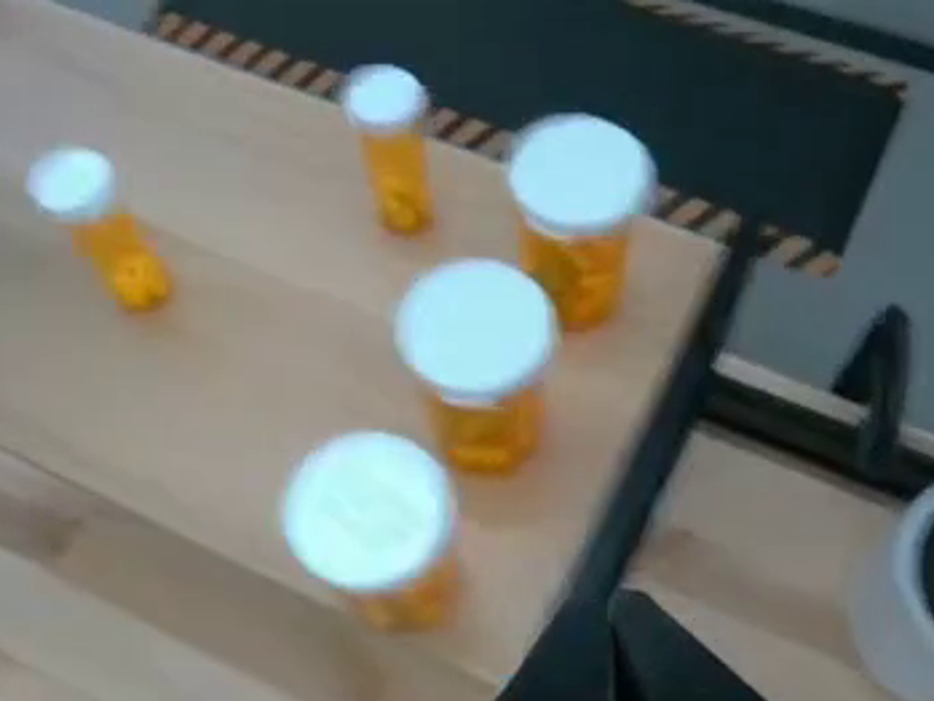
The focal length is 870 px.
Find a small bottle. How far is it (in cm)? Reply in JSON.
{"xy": [76, 191], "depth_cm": 28.3}
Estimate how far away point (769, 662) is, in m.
0.425
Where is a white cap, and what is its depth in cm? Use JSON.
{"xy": [367, 507], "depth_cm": 23.4}
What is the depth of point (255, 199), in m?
0.361
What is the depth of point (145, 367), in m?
0.330
